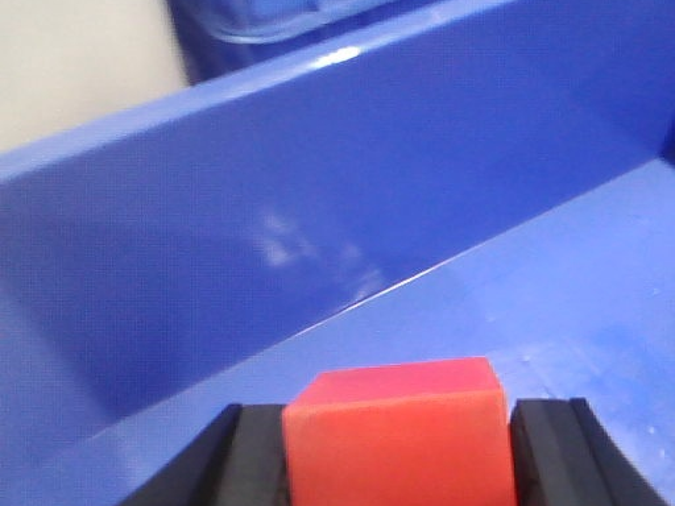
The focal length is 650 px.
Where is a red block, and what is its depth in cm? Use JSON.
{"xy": [402, 488], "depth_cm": 9.5}
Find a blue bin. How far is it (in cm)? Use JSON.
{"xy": [575, 190], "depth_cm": 45.6}
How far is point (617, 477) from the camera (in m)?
0.089
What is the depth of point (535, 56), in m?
0.364
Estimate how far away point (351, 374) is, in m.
0.120
